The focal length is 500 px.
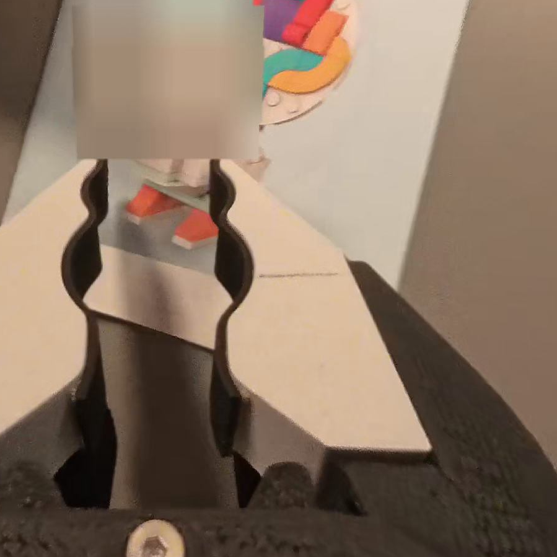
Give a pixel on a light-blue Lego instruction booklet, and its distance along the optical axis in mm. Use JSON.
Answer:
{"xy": [403, 10], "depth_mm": 151}

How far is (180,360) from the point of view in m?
0.156

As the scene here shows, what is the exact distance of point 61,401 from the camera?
0.221 feet

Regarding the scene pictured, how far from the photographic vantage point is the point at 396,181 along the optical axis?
6.00 inches

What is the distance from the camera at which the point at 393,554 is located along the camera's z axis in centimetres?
5.8

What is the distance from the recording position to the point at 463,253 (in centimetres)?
15.2

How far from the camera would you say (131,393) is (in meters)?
0.157

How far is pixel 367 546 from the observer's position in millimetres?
59

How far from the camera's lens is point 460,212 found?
152 millimetres
